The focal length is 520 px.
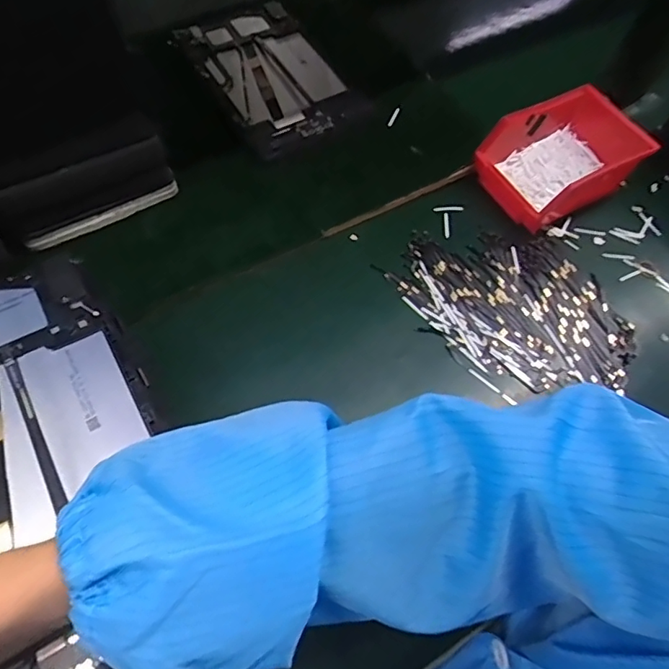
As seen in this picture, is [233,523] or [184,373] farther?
[184,373]

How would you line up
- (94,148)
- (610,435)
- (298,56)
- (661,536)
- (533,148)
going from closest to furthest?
(661,536)
(610,435)
(94,148)
(533,148)
(298,56)

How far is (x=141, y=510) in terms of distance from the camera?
0.209 m

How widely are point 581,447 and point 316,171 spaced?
0.420 m

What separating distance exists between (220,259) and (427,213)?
0.223 metres

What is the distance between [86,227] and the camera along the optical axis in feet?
1.661

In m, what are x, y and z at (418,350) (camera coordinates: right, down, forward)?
(0.078, 0.015, 0.484)

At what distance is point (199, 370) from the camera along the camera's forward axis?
474 millimetres

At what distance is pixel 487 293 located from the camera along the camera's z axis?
513mm

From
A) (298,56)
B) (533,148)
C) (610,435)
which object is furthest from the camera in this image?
(298,56)

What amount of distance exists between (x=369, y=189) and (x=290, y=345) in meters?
0.192

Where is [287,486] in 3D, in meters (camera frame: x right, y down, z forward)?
(-0.021, 0.067, 0.230)

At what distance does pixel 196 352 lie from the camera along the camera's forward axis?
0.482 metres

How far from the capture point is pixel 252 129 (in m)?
0.574

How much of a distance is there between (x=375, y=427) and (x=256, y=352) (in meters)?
0.256

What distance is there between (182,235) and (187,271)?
4.2cm

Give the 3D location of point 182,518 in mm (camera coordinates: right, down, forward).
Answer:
(-61, 74, 211)

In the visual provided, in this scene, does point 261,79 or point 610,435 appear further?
point 261,79

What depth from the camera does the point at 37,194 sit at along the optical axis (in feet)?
1.518

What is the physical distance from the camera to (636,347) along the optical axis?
49.2cm

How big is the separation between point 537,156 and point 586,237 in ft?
0.348

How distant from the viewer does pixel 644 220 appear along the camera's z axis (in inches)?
22.11

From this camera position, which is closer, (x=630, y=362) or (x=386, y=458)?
(x=386, y=458)
